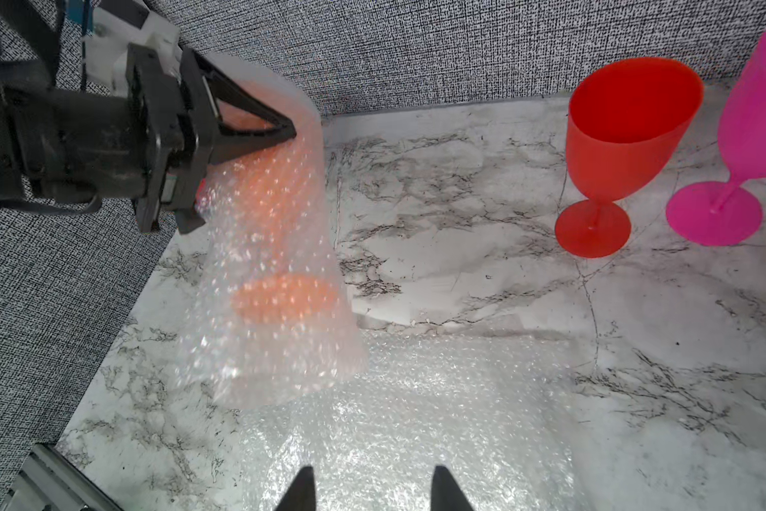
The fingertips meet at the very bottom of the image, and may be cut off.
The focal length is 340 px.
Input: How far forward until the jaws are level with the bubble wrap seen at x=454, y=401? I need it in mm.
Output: Around 229 mm
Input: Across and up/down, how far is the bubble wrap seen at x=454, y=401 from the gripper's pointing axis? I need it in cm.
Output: Right: 8.9 cm, down: 18.2 cm
